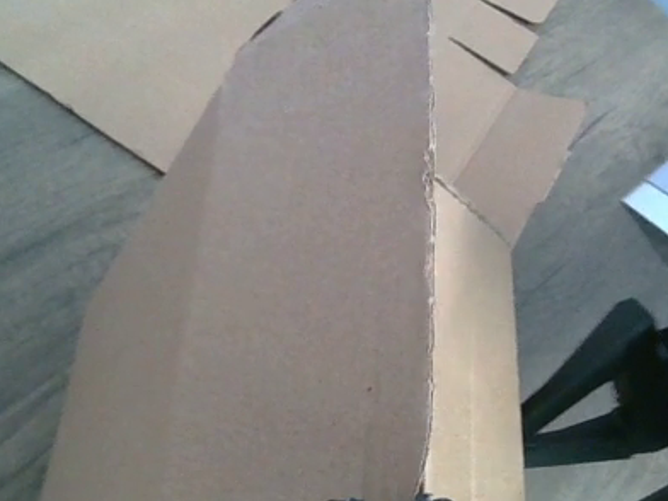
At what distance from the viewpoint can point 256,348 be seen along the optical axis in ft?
0.440

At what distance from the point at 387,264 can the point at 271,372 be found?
0.032m

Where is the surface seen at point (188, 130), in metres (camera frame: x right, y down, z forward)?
(-0.087, -0.071, 0.413)

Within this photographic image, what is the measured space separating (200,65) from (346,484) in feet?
1.243

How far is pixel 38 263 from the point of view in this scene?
0.352 metres

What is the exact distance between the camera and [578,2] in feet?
1.932

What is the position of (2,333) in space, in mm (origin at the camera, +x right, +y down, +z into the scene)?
(-160, 40, 332)

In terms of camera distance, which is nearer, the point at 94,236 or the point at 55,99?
the point at 94,236

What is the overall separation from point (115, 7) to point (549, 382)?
358 mm

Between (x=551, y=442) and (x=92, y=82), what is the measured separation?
32.7 centimetres

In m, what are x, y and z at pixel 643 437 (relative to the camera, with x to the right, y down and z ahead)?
(0.123, 0.074, 0.251)

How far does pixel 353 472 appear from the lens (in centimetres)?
10.2

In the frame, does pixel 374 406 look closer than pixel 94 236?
Yes

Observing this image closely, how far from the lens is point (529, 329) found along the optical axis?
16.37 inches

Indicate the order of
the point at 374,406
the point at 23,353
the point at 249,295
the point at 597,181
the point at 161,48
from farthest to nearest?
the point at 597,181 → the point at 161,48 → the point at 23,353 → the point at 249,295 → the point at 374,406

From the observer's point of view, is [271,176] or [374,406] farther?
[271,176]

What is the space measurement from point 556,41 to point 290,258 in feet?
1.621

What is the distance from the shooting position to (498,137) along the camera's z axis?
1.562 feet

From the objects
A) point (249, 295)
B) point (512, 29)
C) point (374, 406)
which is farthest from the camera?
point (512, 29)

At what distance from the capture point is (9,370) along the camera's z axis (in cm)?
32.4

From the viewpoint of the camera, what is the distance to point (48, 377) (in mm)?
327

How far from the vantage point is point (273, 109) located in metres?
0.163

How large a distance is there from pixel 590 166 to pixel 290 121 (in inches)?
15.87
